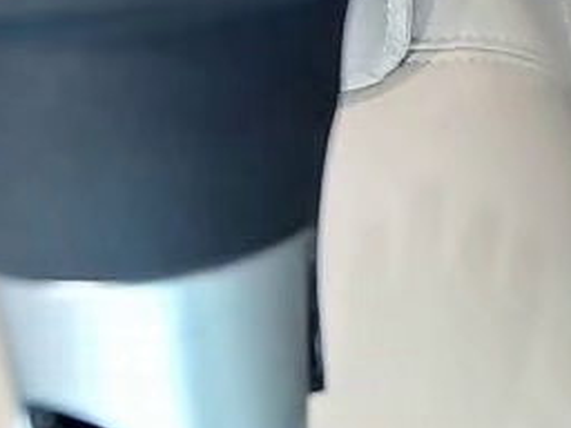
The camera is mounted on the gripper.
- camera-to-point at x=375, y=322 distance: 25.2 cm
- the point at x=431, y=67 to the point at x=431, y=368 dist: 11.3 cm
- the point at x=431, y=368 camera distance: 24.2 cm
